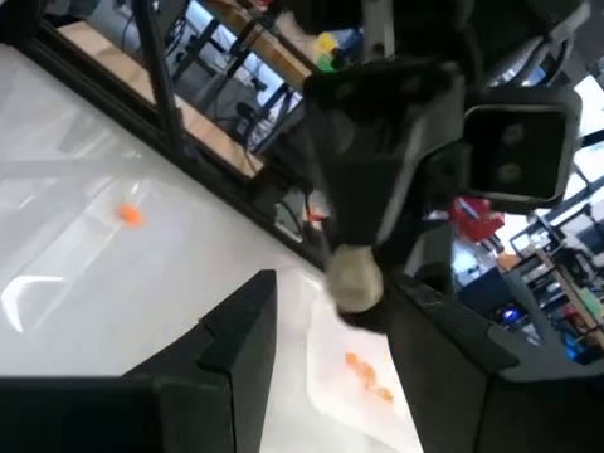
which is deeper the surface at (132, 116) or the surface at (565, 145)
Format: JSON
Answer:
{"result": "surface at (132, 116)"}
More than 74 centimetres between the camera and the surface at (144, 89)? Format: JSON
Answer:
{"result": false}
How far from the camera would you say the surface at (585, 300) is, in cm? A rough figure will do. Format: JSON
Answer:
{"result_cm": 311}
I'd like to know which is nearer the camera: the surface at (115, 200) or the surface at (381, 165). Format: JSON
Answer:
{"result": "surface at (381, 165)"}
